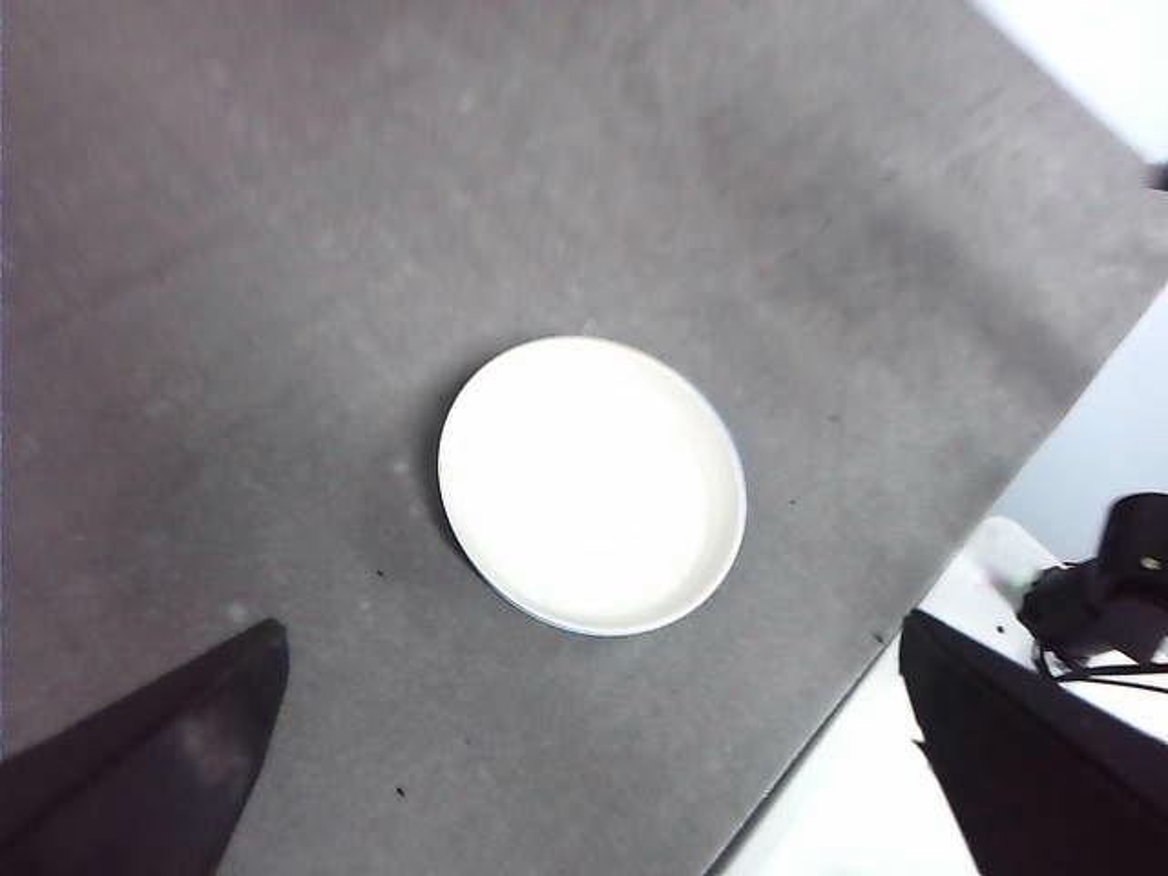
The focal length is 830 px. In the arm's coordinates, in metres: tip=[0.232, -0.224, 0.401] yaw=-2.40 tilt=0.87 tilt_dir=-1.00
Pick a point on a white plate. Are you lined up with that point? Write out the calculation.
White plate: pixel (590, 469)
Going straight down, the gripper lands at: (462, 818)
Offset right in the picture: about 0.068 m
Offset up in the picture: about 0.210 m
Picture right, in the arm's axes = (cos(yaw), sin(yaw)) = (cos(-2.40), sin(-2.40)) = (-0.737, -0.675)
Picture up, in the arm's axes = (-sin(yaw), cos(yaw)) = (0.675, -0.737)
Move = offset right * picture right + offset up * picture up = 0.068 * (-0.737, -0.675) + 0.210 * (0.675, -0.737) = (0.092, -0.201) m
Target = tip + move = (0.232, -0.224) + (0.092, -0.201) = (0.324, -0.425) m
Length of the move = sqrt(0.092^2 + (-0.201)^2) = 0.221 m
Lined up (within 0.02 m)? 0.221 >= 0.02, so no
